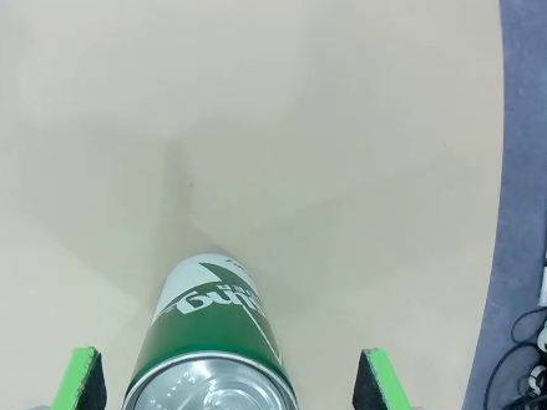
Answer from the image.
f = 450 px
depth of the surface at (71, 180) = 230 mm
viewer distance to the green can @ (209, 313) = 145 mm
the surface at (523, 371) depth = 1278 mm
range to the surface at (314, 140) = 245 mm
sensor-to-surface at (477, 6) distance = 251 mm
